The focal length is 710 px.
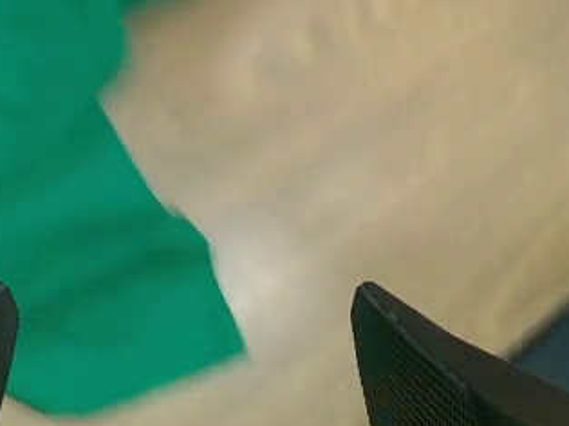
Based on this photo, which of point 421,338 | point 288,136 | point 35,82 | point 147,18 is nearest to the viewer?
point 421,338

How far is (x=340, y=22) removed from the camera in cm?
33.4

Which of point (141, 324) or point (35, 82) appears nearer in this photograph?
point (35, 82)

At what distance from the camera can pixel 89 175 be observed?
275 mm

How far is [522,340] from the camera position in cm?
37.4

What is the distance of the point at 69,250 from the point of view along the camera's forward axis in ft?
0.880

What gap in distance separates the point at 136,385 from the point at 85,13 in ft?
0.477

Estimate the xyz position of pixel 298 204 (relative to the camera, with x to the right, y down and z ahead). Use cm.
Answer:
(0.6, -0.4, 32.0)

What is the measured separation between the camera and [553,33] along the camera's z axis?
393 millimetres

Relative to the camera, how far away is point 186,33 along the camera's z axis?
29.9cm

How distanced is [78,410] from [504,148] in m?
0.245

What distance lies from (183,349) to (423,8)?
202 millimetres

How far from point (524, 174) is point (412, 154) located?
0.070 m

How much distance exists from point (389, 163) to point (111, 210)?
0.136 metres

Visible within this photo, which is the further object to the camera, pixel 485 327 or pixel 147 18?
pixel 485 327

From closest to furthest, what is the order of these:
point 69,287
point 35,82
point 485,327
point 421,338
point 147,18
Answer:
point 421,338, point 35,82, point 69,287, point 147,18, point 485,327

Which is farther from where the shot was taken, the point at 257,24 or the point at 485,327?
the point at 485,327

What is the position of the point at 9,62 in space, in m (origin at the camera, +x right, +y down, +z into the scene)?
(-0.091, -0.050, 0.225)

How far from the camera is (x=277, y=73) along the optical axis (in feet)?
1.043

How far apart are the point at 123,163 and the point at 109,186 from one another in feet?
0.037

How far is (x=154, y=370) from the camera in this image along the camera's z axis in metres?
0.285

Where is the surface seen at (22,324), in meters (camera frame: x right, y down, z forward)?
(-0.100, 0.042, 0.260)

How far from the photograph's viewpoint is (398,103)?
346 millimetres
